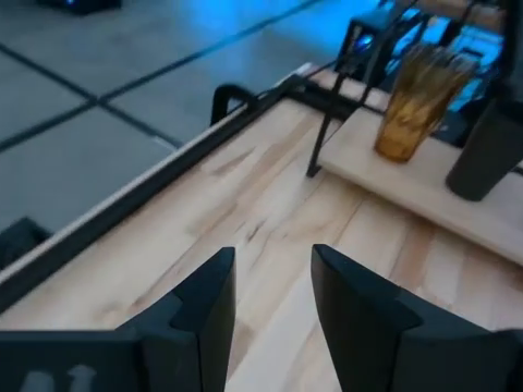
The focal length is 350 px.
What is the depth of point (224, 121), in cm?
64.1
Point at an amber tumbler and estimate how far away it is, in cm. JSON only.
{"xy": [436, 71], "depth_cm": 46.0}
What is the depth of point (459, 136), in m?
0.673
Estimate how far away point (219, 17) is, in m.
3.407
